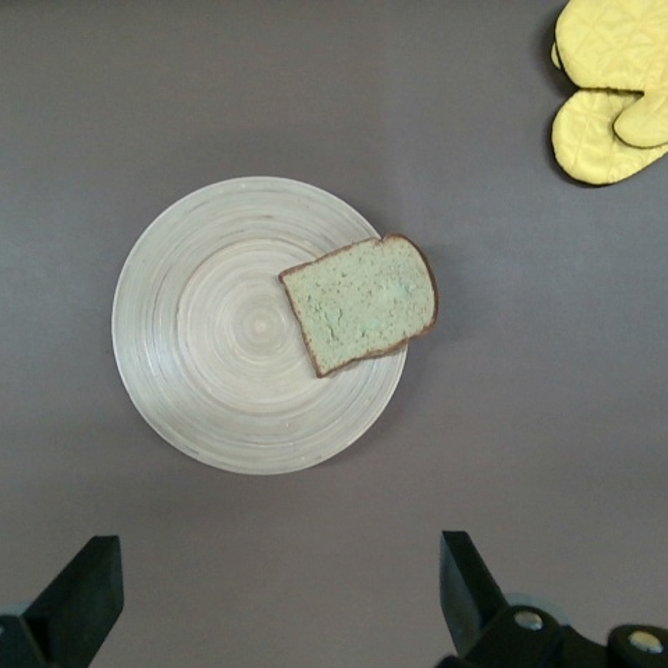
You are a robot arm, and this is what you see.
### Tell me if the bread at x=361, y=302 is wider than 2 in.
yes

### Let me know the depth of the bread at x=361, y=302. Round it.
52 cm

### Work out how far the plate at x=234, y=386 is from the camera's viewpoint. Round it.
58 cm

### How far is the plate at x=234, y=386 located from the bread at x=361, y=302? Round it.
16 cm

